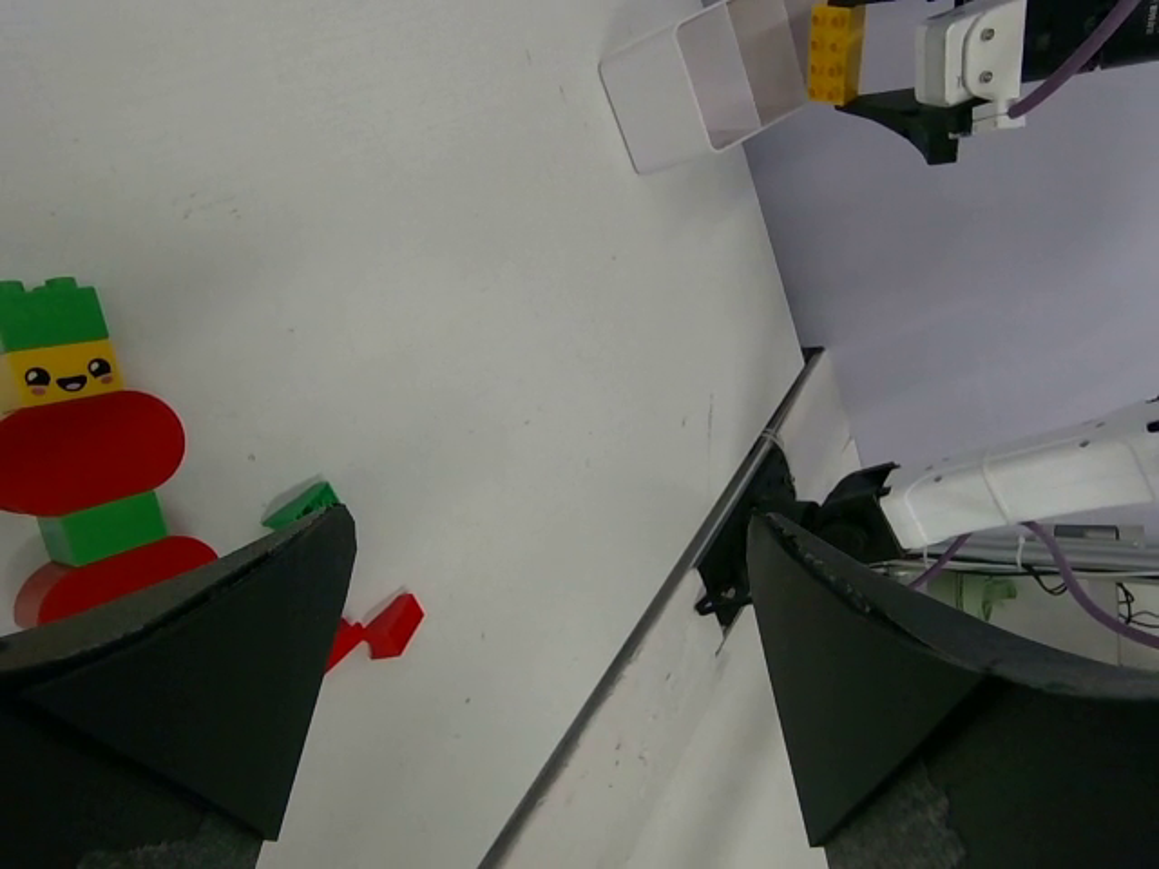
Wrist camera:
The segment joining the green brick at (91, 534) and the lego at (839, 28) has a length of 52.3 centimetres.
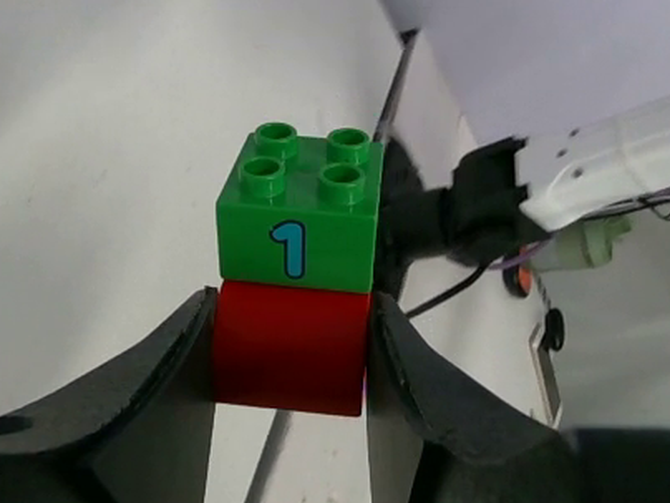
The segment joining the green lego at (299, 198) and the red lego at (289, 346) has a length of 3.0 centimetres.
